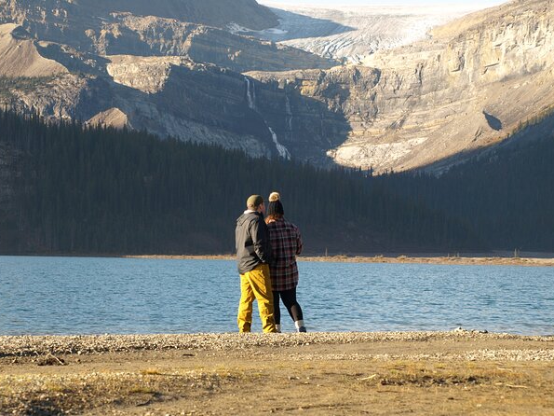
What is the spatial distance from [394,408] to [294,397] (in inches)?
74.5

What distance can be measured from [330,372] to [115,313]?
3795cm

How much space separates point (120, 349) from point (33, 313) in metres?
31.3

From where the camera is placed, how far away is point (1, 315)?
56.0 m

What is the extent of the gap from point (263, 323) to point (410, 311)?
3196 centimetres

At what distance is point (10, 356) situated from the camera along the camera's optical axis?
25.9 metres

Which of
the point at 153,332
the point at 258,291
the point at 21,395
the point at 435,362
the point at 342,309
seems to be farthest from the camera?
the point at 342,309

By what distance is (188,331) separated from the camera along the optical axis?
153 feet

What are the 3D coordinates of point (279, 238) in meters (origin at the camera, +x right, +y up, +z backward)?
(0.08, -0.91, -32.41)

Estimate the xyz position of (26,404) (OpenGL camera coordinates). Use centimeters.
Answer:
(-396, -310, -1713)

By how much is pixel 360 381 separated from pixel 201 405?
14.3 ft

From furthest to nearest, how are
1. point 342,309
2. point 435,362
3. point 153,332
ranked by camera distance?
point 342,309
point 153,332
point 435,362

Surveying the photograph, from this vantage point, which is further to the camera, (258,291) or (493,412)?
(258,291)

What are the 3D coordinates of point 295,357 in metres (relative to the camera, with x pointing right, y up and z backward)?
(0.46, -3.73, -26.98)

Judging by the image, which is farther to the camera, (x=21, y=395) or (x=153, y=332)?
(x=153, y=332)

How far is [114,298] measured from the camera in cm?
7600

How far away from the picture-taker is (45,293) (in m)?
79.9

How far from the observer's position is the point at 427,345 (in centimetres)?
3223

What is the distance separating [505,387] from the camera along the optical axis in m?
21.0

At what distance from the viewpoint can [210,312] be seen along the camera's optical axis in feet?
201

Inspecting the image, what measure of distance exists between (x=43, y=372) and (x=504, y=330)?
1223 inches

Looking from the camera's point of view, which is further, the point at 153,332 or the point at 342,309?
the point at 342,309

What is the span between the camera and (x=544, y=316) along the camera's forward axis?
61.0m
